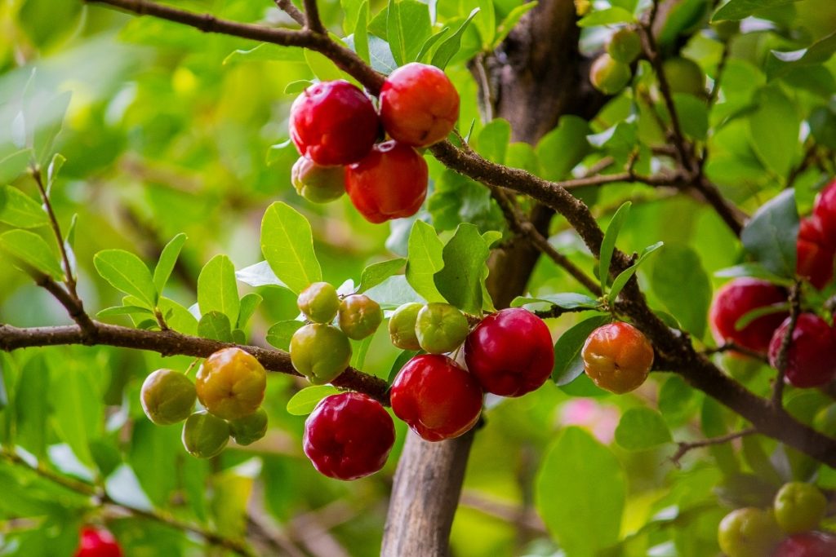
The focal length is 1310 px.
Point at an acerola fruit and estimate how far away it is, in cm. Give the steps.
Pixel: (437, 397)
Edges: (397, 375), (476, 420)
Apparent size = sqrt((476 - 397)^2 + (420 - 375)^2) = 91 px
Real size ≈ 2.1 cm
Depth = focal length * real size / apparent size = 1310 * 2.1 / 91 = 30.2 cm
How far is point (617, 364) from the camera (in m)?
0.313
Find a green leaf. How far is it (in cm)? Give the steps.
Pixel: (289, 246)
Edges: (273, 203), (304, 288)
Apparent size = sqrt((304 - 273)^2 + (288 - 203)^2) = 90 px
Real size ≈ 2.3 cm
Depth = focal length * real size / apparent size = 1310 * 2.3 / 90 = 33.5 cm
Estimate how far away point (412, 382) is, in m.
0.308
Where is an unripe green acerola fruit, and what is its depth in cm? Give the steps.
Pixel: (319, 352)
Edges: (290, 340), (348, 364)
Apparent size = sqrt((348 - 290)^2 + (364 - 340)^2) = 63 px
Real size ≈ 1.4 cm
Depth = focal length * real size / apparent size = 1310 * 1.4 / 63 = 29.1 cm
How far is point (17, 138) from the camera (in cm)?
32.7
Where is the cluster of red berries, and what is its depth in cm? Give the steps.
Pixel: (355, 136)
Edges: (293, 183), (457, 93)
Apparent size = sqrt((457 - 293)^2 + (183 - 93)^2) = 187 px
Real size ≈ 4.2 cm
Depth = focal length * real size / apparent size = 1310 * 4.2 / 187 = 29.4 cm
